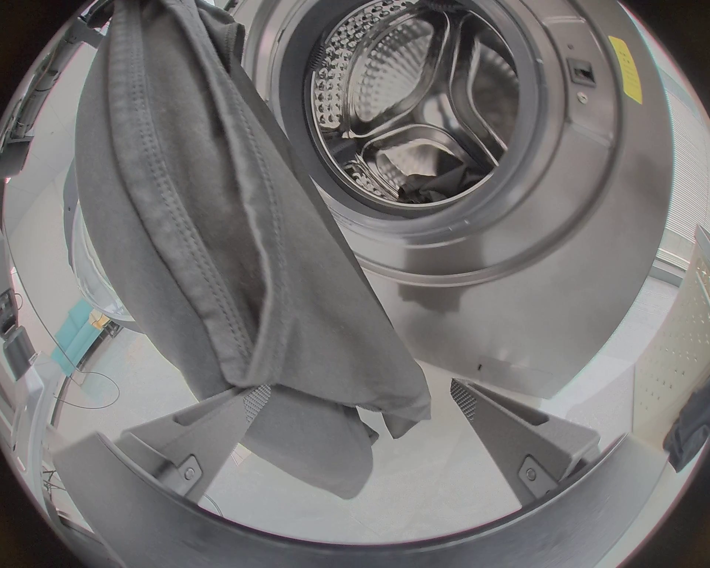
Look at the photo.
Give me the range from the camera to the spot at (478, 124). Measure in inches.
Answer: Around 10.7 in.
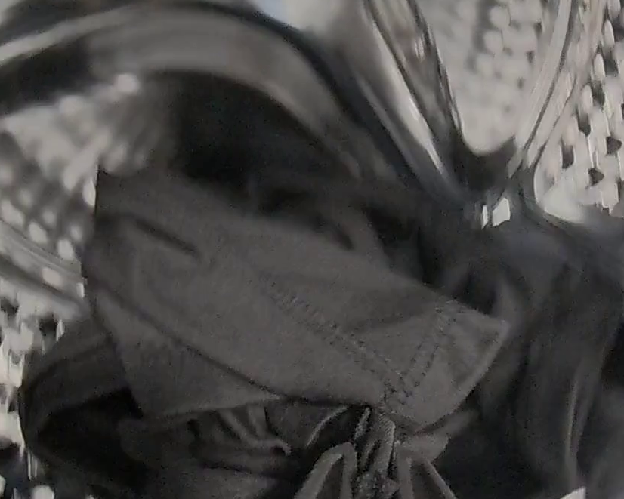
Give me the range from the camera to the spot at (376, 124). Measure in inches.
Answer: Around 9.2 in.
